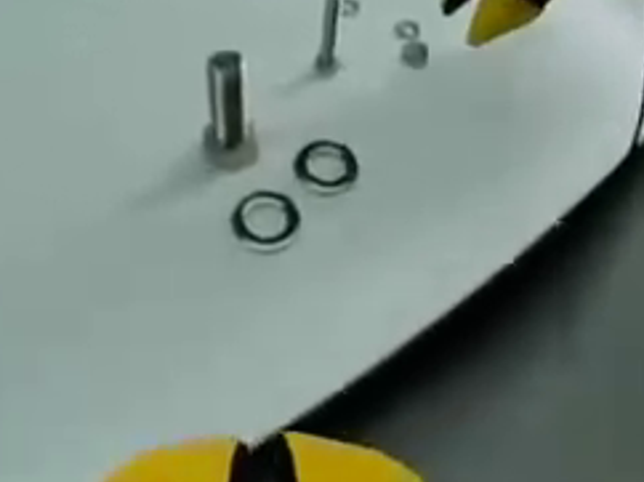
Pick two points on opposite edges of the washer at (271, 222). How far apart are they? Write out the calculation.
Actual size ≈ 3.4 cm
Edges: (237, 205), (294, 234)
Apparent size = √((294 - 237)² + (234 - 205)²) = 64 px
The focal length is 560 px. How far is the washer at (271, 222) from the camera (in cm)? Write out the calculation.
Distance = focal length · actual size / apparent size = 560 · 3.4 / 64 = 29.8 cm
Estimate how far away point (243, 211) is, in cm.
30.2
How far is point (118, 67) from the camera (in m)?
0.371
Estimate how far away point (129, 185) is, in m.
0.315
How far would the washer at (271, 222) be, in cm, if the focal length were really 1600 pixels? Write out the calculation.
Distance = focal length · actual size / apparent size = 1600 · 3.4 / 64 = 85.0 cm
